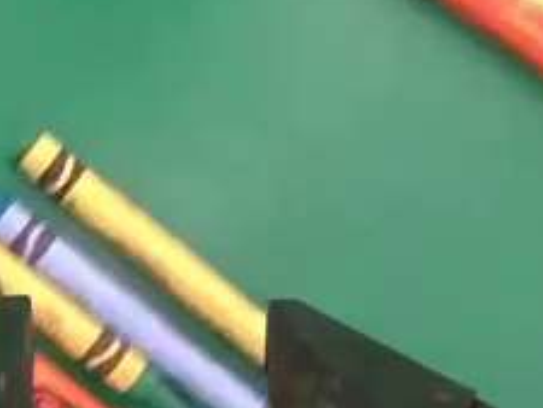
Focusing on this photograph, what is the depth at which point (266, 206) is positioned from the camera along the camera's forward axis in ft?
0.58

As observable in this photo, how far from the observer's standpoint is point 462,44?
20.3cm

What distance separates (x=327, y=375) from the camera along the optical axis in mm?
88

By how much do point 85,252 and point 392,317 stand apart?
72 mm

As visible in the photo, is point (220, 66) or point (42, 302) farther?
point (220, 66)

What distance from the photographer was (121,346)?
156 mm

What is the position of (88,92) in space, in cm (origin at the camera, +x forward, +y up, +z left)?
(16.5, 2.4, 3.9)

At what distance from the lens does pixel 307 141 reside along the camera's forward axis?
18.4 cm

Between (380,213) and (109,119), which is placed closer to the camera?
(109,119)

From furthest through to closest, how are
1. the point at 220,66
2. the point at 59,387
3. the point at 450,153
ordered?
the point at 450,153, the point at 220,66, the point at 59,387

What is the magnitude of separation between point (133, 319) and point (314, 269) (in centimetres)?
4.4

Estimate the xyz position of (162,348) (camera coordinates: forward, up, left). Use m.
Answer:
(0.159, -0.029, 0.022)

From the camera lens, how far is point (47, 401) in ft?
0.49

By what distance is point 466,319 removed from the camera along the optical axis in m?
0.19

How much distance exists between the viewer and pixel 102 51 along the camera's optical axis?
0.547ft

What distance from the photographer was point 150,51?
17.1cm

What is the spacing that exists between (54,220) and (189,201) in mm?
30

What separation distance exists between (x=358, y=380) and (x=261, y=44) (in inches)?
4.43

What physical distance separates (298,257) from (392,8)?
6.4cm

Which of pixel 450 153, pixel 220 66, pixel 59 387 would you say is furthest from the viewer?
pixel 450 153

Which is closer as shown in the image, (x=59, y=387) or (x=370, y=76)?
(x=59, y=387)

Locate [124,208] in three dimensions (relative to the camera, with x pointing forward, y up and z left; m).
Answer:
(0.159, -0.001, 0.030)

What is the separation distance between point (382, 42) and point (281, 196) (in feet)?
0.15
